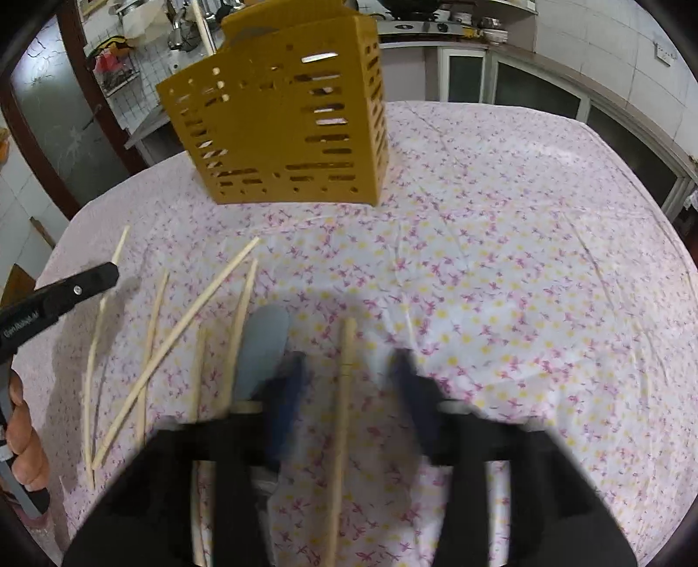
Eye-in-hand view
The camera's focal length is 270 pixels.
* **camera-nearest of point (313,169) and point (319,59):** Point (319,59).
* **point (518,168) vs point (460,441) closest:** Point (460,441).
* **camera depth of point (416,259):** 15 cm.
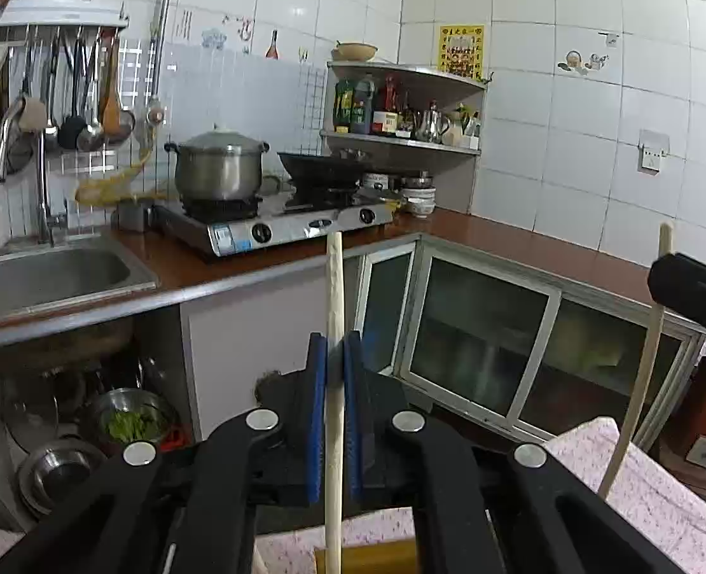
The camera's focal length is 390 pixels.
* **camera-nearest of point (123,162) and point (484,51):** Point (123,162).
* **point (420,107) vs point (662,160) closest:** Point (662,160).
* **camera depth of point (553,30):** 132 cm.
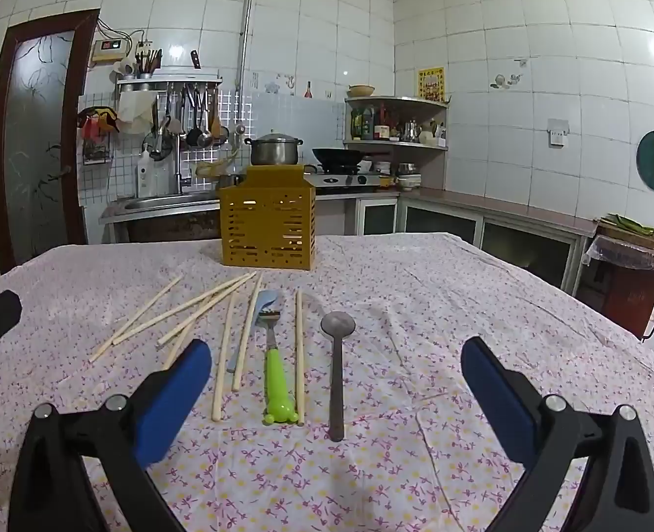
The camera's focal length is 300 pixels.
* **camera-nearest of point (458,145) and point (229,179):** Point (229,179).
* **point (181,208) vs point (398,298) closest:** Point (398,298).
* **camera depth of point (437,379):** 23 cm.
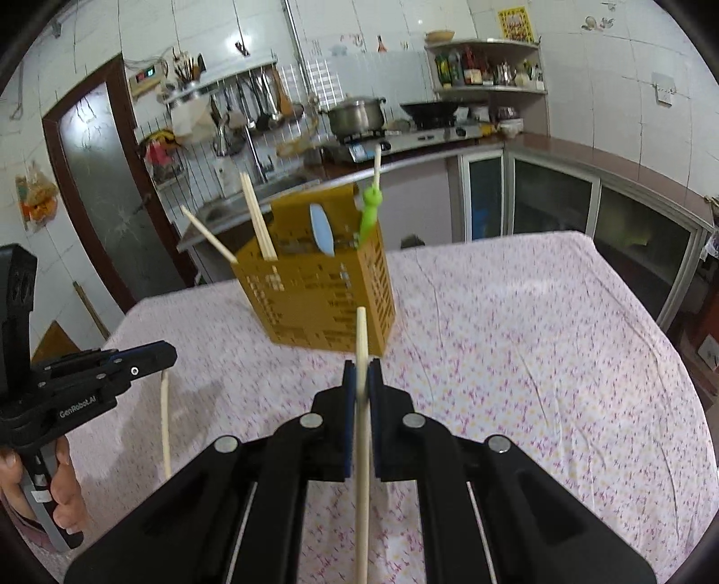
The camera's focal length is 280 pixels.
* **camera-nearest of point (141,373) and point (229,313):** Point (141,373).
* **point (284,163) vs point (470,333) closest:** Point (470,333).
* **camera depth of point (211,411):** 27 cm.
